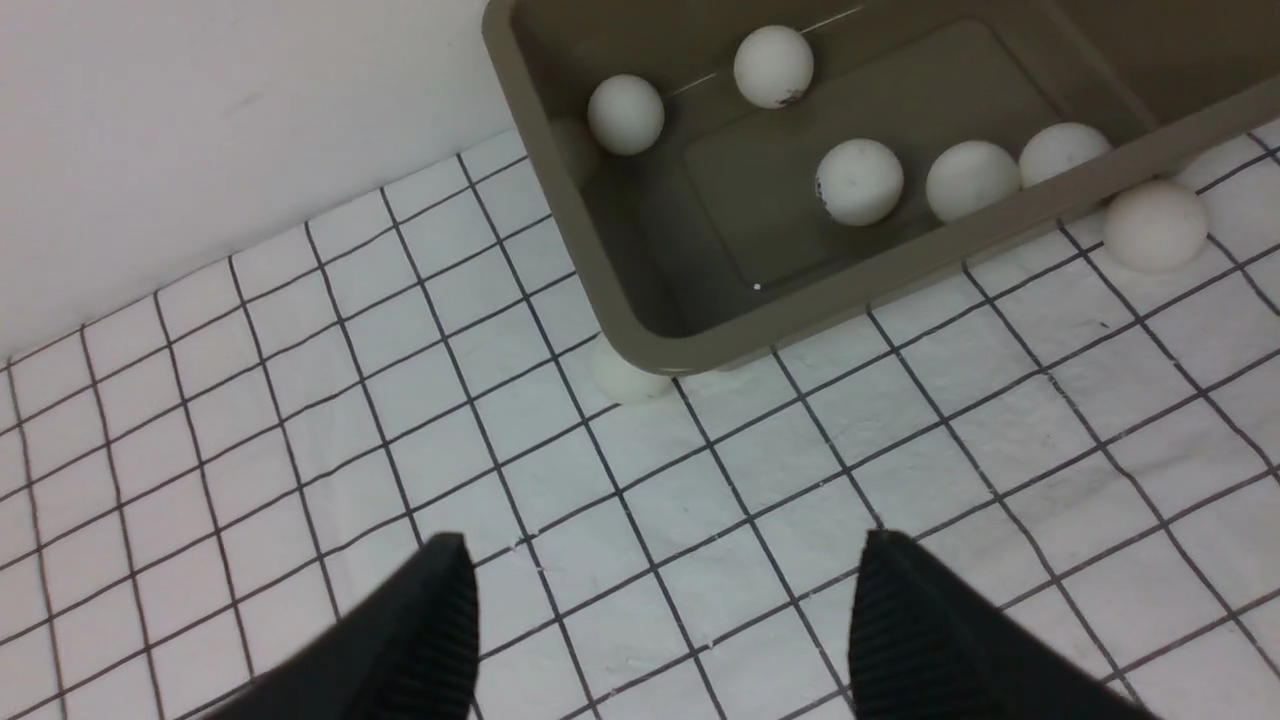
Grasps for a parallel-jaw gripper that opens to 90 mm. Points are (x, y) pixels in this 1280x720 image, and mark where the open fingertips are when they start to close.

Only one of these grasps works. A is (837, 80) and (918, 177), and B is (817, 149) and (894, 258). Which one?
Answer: B

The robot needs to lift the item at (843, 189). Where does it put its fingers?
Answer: [[795, 203], [924, 199]]

